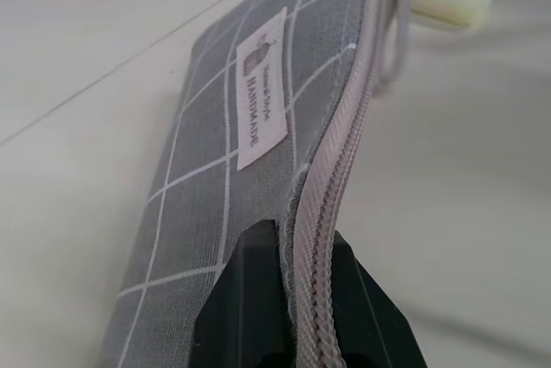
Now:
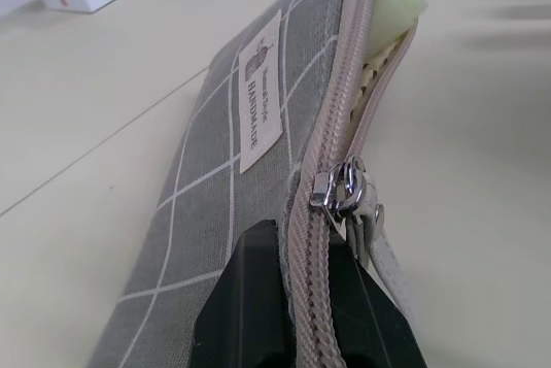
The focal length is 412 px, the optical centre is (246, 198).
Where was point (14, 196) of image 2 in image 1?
[92, 80]
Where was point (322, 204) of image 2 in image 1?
moved
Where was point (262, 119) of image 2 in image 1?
moved
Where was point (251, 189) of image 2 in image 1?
moved
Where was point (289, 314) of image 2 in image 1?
on the gripper
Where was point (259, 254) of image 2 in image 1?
on the gripper
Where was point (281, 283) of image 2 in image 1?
on the gripper
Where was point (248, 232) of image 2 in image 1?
on the gripper
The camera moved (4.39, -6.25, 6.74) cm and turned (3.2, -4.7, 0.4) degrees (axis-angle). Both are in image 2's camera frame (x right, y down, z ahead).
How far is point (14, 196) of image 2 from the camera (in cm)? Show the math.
Same point in image 1: (92, 80)
Lens distortion: small
With the camera's turn undone = (92, 80) rotated by (-3.2, 4.7, -0.4) degrees = (131, 108)
Shift in x = 131 − 14 = 117 px
Pixels from centre = 131 − 246 = -115 px
Depth = (focal length × move right − pixels from centre × move ahead) ÷ shift = (412 × 4.39 − (-115) × 6.74) ÷ 117 = (1808.68 − (-775.1)) ÷ 117 = 2583.78 ÷ 117 = 22.1 cm
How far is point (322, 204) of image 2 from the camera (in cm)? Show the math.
Same point in image 1: it moved, so can't triangulate
Depth by eye ≈ 7.5 cm
